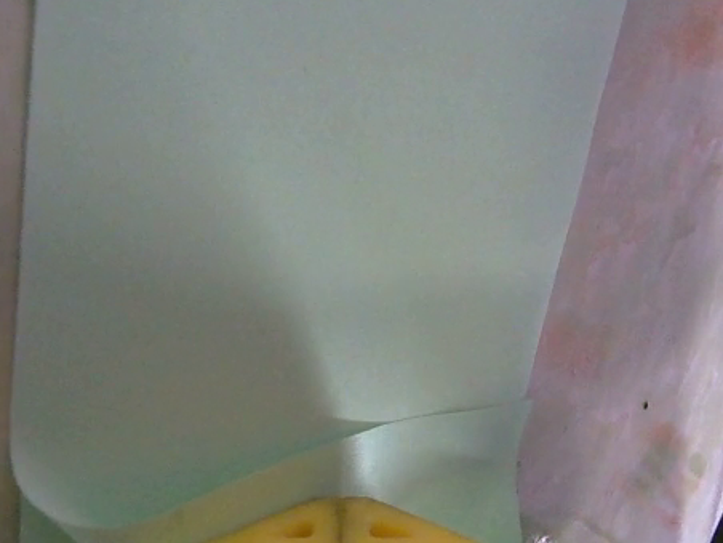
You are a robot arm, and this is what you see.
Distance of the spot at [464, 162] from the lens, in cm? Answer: 9.9 cm
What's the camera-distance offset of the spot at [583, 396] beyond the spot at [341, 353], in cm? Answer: 7.8 cm
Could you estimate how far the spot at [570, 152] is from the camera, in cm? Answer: 12.6 cm
